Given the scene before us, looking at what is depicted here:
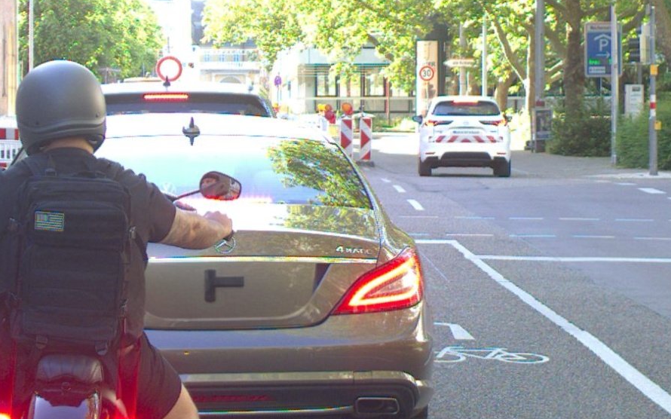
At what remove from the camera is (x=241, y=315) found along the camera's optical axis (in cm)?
971

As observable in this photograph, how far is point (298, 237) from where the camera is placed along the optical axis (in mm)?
9728

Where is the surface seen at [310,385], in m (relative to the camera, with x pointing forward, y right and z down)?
(9.60, -0.09, 0.65)

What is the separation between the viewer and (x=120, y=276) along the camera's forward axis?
7.08m

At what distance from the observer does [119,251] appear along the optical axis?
23.0 ft

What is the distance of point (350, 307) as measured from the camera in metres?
9.72

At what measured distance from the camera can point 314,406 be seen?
9.63m

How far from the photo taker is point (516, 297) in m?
19.9

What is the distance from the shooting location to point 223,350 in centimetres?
975

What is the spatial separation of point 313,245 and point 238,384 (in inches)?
23.5

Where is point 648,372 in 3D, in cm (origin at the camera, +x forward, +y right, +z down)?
(1458, 175, 91)

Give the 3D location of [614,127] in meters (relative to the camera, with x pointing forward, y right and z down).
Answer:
(71.76, 7.71, -2.25)

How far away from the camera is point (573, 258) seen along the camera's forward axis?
2493 cm
